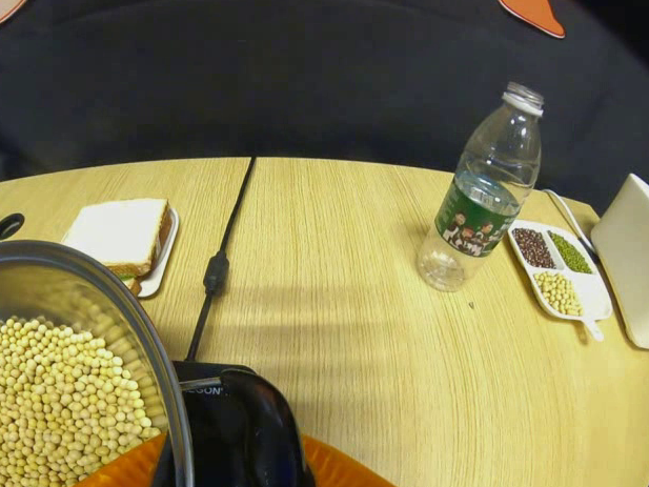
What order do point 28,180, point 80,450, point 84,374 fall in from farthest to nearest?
point 28,180, point 84,374, point 80,450

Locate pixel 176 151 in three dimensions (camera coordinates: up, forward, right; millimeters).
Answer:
(183, 508, -236)

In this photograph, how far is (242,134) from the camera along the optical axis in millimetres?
504

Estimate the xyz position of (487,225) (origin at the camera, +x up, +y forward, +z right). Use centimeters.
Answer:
(2.1, 25.9, 13.9)

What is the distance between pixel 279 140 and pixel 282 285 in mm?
307

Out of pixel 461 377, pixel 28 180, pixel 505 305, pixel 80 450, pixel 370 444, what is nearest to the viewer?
pixel 80 450

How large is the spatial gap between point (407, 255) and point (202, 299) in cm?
23.3

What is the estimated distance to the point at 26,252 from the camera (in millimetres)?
126

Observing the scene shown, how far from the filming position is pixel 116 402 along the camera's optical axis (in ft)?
0.43

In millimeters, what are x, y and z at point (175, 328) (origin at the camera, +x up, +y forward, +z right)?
(-87, 270, -133)

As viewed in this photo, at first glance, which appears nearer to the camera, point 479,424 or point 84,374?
point 84,374

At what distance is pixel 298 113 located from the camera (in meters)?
0.49

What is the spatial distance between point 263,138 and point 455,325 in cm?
41.1

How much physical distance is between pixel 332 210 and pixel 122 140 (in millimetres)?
373

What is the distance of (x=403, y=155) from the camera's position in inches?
21.72

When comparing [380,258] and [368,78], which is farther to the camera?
[368,78]

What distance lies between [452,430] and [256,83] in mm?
527

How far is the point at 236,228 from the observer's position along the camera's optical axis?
1.235ft

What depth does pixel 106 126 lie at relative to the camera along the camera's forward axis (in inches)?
17.32

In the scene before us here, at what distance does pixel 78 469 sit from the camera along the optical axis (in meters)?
0.10

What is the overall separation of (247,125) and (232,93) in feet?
0.22

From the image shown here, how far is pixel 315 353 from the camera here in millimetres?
274

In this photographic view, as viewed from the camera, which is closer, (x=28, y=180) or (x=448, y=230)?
(x=448, y=230)
